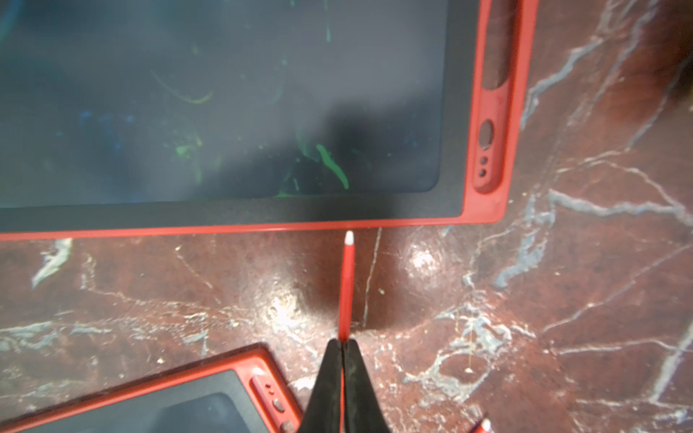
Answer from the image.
Query: So how far away from us is the spot at pixel (214, 235) in this picture?
Result: 9.7 cm
Query: Is the spot at pixel (452, 148) or is the spot at pixel (155, 304) the farther one from the camera?
Result: the spot at pixel (155, 304)
Query: Find the distance between the spot at pixel (166, 62) and the camera.
Result: 7.8 cm
Query: Estimate how far from the lens the spot at pixel (442, 160) is.
Result: 8.3 cm
Query: Could you estimate how far the spot at pixel (534, 397) is from the camera?
Result: 11.1 cm
Query: How far is the spot at pixel (408, 109) from where the picture was taken?
Result: 7.9 cm
